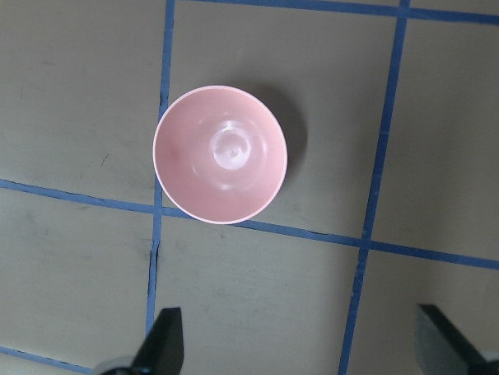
Query: My hand camera: how far up or down to the pink bowl @ column 220, row 152 from my aim?
Result: Up by 5.9cm
Query: With 39cm more along my pointing direction, would I still be short of the pink bowl @ column 220, row 152? Return a boolean.
Result: False
Query: What is the lateral distance, with direction, from the gripper tips to the pink bowl @ column 220, row 152?
Result: Left by 6.3cm
